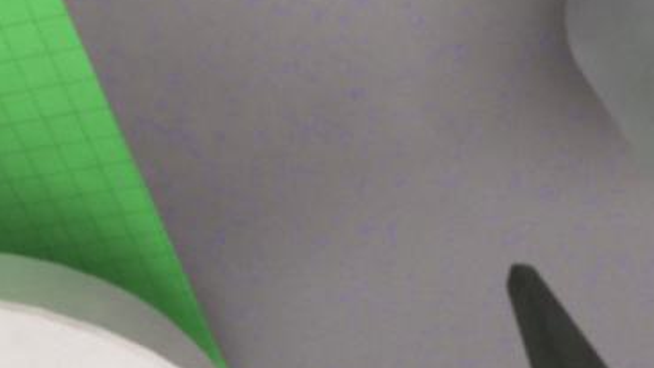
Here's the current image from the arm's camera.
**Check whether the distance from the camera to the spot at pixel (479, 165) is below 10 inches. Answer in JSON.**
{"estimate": true}

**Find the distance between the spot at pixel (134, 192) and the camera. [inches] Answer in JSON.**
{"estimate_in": 7.6}

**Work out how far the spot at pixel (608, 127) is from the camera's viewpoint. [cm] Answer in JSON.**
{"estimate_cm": 18.5}

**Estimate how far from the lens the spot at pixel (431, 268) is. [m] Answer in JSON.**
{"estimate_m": 0.216}

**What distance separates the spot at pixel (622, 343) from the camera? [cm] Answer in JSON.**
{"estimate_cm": 24.1}

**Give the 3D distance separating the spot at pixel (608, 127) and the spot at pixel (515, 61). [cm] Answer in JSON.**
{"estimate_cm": 3.4}

